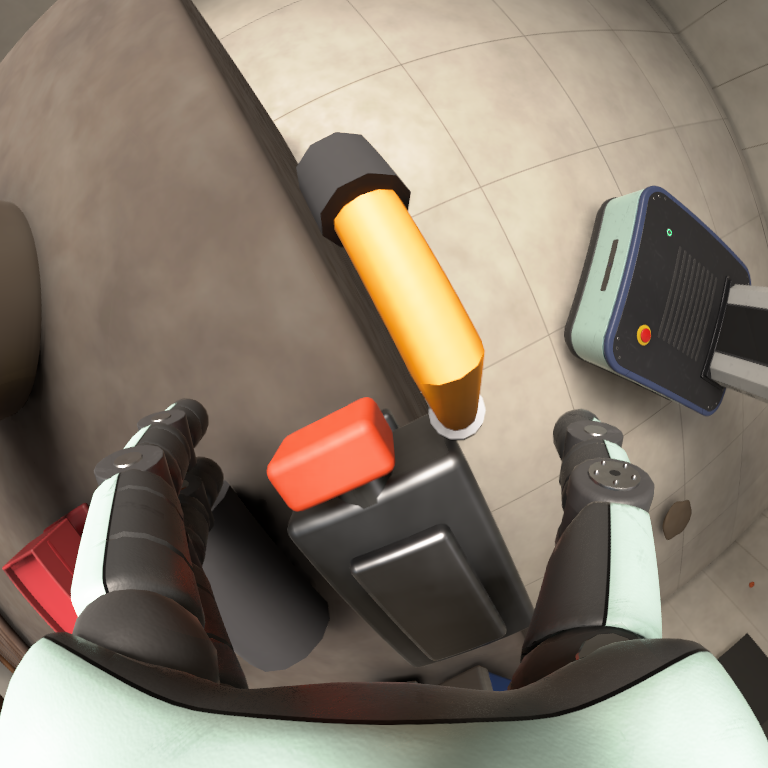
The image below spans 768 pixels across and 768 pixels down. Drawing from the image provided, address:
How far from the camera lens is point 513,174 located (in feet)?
2.63

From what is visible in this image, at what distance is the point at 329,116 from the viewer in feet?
2.48

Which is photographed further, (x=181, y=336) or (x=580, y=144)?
(x=580, y=144)

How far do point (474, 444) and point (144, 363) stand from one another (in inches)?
36.33

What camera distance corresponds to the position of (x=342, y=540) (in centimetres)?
13.2

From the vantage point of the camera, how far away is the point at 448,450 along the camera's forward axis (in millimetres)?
129

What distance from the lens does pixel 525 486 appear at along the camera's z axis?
1.04m

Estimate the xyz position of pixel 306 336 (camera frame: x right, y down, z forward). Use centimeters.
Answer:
(-4.4, -2.7, 19.4)

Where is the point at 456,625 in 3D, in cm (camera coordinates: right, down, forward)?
(3.5, 11.5, 13.9)

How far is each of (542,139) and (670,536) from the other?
5.203 ft

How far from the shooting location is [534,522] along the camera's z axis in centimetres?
107.5

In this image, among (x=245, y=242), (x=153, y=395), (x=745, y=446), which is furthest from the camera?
(x=745, y=446)

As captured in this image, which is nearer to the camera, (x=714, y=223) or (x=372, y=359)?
(x=372, y=359)

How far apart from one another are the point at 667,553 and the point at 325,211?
197.1 cm

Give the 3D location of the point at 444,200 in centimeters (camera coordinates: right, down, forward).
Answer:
(15.7, -47.8, 82.4)

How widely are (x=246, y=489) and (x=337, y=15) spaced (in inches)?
50.45

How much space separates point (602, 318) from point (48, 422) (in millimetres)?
951

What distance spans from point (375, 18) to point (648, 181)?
3.301 feet

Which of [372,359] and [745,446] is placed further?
[745,446]

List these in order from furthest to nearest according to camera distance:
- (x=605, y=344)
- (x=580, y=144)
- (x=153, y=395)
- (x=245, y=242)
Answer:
(x=580, y=144)
(x=605, y=344)
(x=153, y=395)
(x=245, y=242)

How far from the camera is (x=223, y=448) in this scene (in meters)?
0.21

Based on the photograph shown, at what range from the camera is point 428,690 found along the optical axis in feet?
0.09

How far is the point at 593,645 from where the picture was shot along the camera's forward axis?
0.04 m
